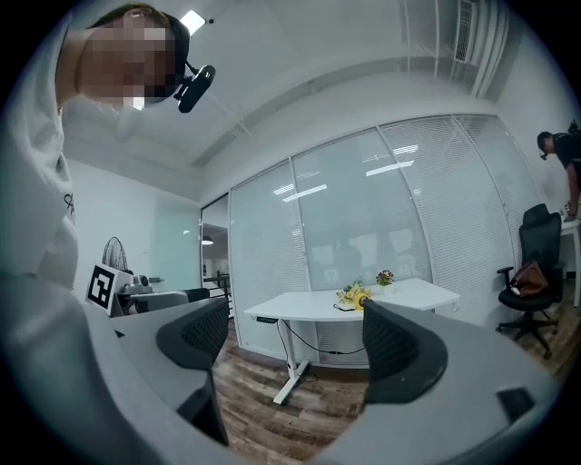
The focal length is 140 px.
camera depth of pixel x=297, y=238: 137 cm
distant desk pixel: x=291, y=311
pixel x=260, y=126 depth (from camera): 193 cm
